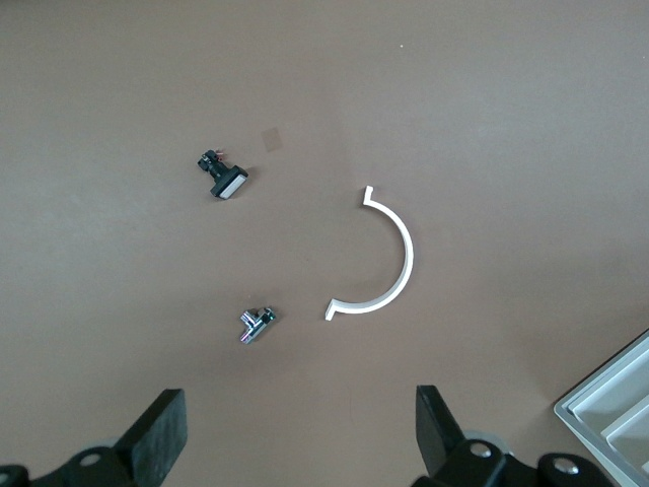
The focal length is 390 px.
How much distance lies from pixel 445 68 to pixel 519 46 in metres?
0.10

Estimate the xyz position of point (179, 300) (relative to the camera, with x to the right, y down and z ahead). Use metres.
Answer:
(-0.215, 0.077, 0.570)

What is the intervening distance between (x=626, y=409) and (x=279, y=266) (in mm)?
525

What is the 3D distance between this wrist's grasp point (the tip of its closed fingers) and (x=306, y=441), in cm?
48.3

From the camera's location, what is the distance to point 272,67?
531 millimetres

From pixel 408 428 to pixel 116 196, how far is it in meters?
0.54

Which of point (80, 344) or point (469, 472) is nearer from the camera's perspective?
point (469, 472)

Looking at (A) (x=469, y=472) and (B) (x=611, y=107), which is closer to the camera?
(A) (x=469, y=472)

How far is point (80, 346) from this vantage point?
1.910 ft

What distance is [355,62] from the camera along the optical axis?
0.53 meters

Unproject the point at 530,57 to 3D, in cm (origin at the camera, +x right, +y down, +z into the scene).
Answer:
(27.1, -25.5, 52.0)

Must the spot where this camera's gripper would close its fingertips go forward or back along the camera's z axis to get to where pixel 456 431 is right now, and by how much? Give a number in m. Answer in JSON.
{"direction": "back", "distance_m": 0.047}

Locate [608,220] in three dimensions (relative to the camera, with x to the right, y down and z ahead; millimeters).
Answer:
(390, -38, 540)

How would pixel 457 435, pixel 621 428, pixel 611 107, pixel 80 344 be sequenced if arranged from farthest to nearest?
pixel 80 344 > pixel 611 107 > pixel 621 428 > pixel 457 435

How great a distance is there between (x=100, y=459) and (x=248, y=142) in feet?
1.59

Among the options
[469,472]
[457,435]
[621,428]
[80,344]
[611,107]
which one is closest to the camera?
[469,472]

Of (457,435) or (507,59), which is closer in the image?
(457,435)

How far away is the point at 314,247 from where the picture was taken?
1.824 feet

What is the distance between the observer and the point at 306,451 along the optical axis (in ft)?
1.94

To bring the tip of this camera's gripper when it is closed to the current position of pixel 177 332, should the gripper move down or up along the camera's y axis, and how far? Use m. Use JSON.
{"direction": "down", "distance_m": 0.062}

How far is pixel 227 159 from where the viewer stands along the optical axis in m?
0.55

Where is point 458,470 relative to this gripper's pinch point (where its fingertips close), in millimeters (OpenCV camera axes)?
(43, -7, -68)

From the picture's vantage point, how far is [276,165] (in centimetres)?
54.5

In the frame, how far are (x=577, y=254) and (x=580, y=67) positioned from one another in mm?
251

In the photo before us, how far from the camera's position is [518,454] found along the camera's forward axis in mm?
582

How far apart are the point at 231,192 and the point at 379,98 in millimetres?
238

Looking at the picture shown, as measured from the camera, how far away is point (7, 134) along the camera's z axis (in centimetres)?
55.0
